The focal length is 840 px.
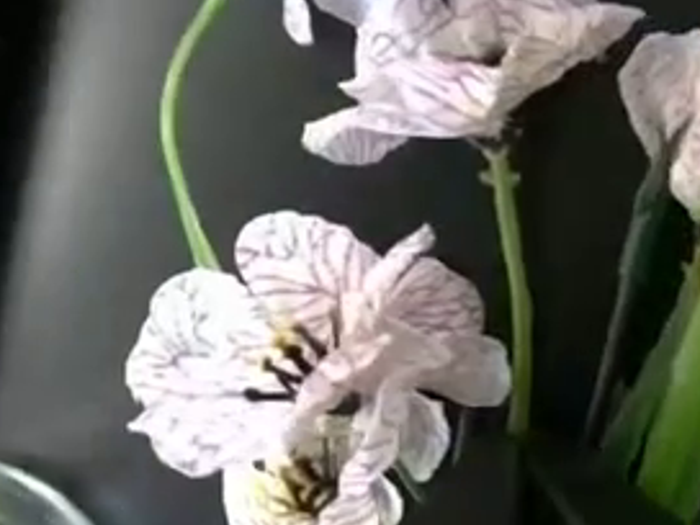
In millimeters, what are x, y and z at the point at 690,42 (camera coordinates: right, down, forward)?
(37, -24, 89)

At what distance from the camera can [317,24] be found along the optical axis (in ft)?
0.358

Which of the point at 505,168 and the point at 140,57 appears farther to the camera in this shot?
the point at 140,57

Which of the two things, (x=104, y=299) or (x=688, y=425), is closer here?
(x=688, y=425)

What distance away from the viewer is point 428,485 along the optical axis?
0.112 meters

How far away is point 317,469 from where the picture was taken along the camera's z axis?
0.117 meters

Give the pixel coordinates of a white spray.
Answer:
(315, 377)

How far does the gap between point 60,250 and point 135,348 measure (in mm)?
22

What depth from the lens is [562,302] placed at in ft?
0.338

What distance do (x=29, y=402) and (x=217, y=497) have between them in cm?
3.9

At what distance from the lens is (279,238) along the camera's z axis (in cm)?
11.4

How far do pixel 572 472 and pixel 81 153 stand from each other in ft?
0.286

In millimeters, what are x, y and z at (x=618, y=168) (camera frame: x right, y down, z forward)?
(32, -11, 97)

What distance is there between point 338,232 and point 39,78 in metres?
0.055

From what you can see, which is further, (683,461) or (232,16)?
(232,16)

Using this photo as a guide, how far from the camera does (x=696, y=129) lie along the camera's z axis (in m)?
0.088

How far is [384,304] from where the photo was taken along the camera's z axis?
0.109 metres

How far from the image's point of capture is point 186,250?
4.95 inches
